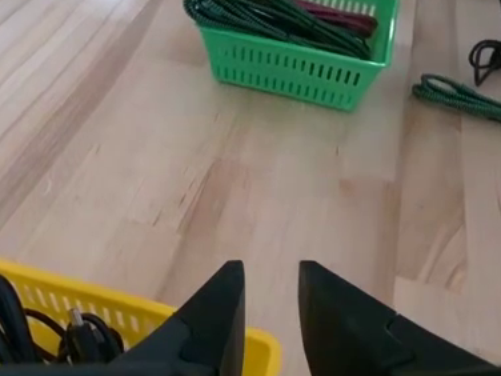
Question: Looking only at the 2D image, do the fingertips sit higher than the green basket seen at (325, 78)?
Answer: No.

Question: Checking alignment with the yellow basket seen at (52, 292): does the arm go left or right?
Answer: left

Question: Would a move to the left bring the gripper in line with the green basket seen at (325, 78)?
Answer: No.

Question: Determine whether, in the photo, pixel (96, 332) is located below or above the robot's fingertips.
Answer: Below.

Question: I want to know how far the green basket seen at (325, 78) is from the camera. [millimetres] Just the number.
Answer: 341

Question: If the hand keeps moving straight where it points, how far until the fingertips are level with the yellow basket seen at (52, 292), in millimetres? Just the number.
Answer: 79

